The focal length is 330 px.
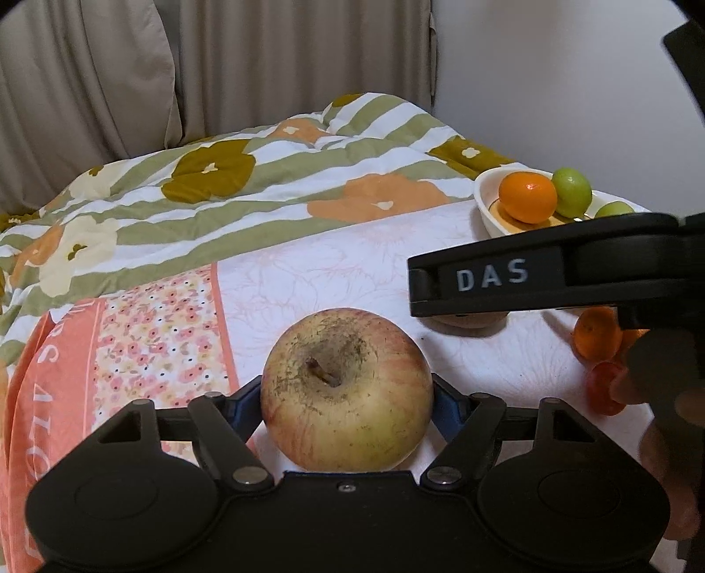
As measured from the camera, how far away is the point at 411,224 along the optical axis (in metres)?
0.274

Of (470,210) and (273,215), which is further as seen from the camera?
(273,215)

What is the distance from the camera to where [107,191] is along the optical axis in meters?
0.777

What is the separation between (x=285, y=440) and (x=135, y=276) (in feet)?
1.832

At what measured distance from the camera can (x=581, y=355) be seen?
177 mm

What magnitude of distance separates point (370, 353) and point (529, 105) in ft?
3.559

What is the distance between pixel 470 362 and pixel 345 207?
48.5 cm

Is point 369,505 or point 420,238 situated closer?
point 369,505

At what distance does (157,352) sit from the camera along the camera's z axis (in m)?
0.186

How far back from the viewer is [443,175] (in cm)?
67.2

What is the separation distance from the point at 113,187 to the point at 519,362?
3.590 ft

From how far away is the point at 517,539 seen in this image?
39mm

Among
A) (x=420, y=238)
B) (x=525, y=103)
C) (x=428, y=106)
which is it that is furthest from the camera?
(x=428, y=106)

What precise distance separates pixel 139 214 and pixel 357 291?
0.669m

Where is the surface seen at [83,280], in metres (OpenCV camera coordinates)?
(-0.524, -0.052, 0.496)

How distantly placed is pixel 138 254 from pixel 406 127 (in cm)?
79.6

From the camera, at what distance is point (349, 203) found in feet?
2.023

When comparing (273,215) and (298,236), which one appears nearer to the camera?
(298,236)

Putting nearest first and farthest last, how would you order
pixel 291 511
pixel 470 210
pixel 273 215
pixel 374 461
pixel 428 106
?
pixel 291 511 → pixel 374 461 → pixel 470 210 → pixel 273 215 → pixel 428 106

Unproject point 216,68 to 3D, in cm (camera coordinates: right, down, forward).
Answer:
(-44.6, -81.2, 83.8)

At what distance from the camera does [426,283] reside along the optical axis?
9.3 cm

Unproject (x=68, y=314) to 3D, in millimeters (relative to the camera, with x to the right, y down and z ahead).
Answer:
(-242, 7, 210)

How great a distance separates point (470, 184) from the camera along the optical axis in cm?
66.8
